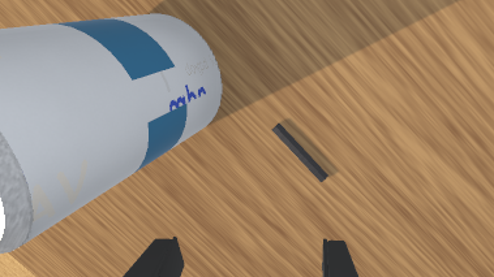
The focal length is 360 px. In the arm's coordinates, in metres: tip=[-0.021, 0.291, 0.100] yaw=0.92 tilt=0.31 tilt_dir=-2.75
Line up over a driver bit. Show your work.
Driver bit: at (300, 152)
Going straight down, the gripper lands at: (314, 153)
Error right in the image ≈ -0.007 m
Error up in the image ≈ 0.002 m
Image right, in the arm's axes = (cos(yaw), sin(yaw)) = (cos(0.92), sin(0.92)) = (0.606, 0.796)
Image up, in the arm's axes = (-sin(yaw), cos(yaw)) = (-0.796, 0.606)
Move = error right × image right + error up × image up = -0.007 × (0.606, 0.796) + 0.002 × (-0.796, 0.606) = (-0.006, -0.004) m
New position = tip + move = (-0.021, 0.291) + (-0.006, -0.004) = (-0.027, 0.287) m
Length of the move = √((-0.006)² + (-0.004)²) = 0.007 m
Lined up before moving (within 0.02 m)? 0.007 < 0.02, so yes
